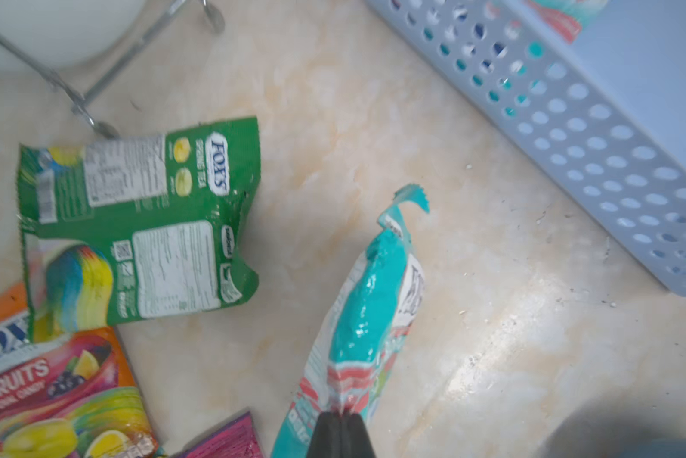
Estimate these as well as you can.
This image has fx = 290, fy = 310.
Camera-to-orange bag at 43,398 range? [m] 0.201 m, roughly.
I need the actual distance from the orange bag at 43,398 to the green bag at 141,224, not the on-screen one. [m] Roughly 0.132 m in a straight line.
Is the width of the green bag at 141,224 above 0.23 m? no
